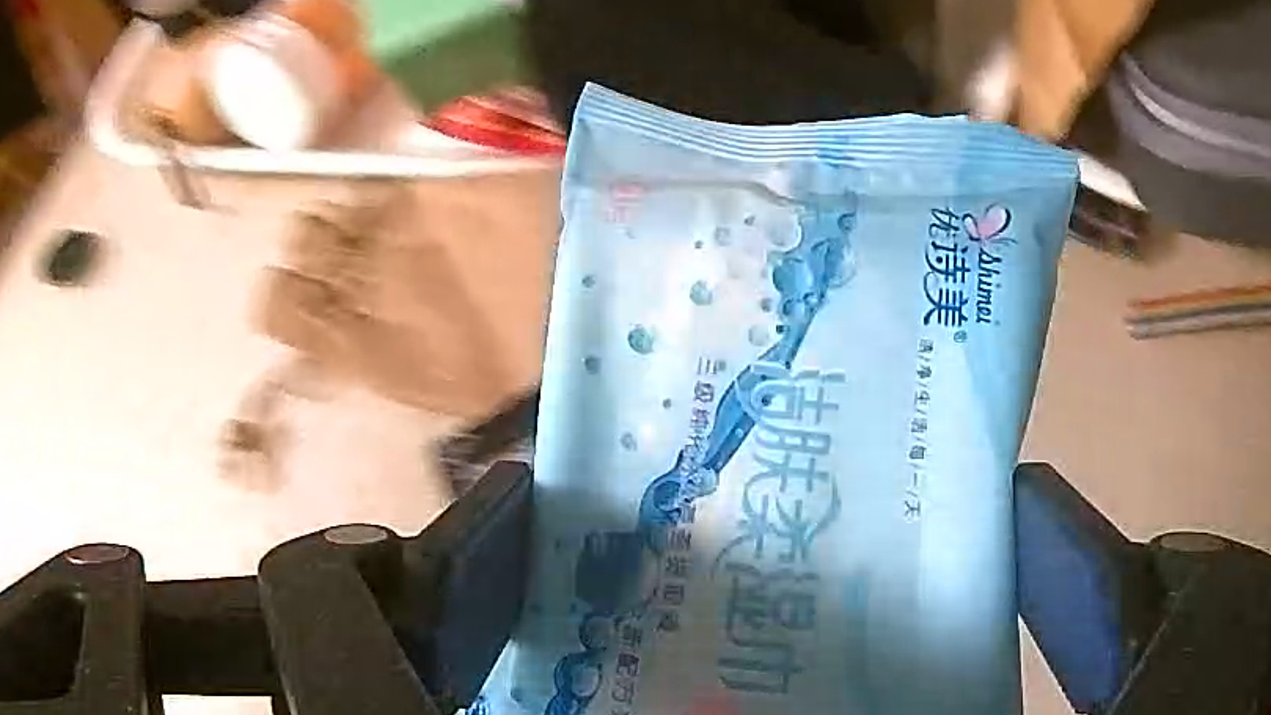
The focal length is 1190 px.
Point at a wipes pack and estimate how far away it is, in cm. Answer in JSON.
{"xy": [795, 453], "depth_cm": 12.3}
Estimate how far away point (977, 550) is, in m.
0.119
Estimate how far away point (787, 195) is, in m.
0.144
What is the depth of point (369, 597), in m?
0.082
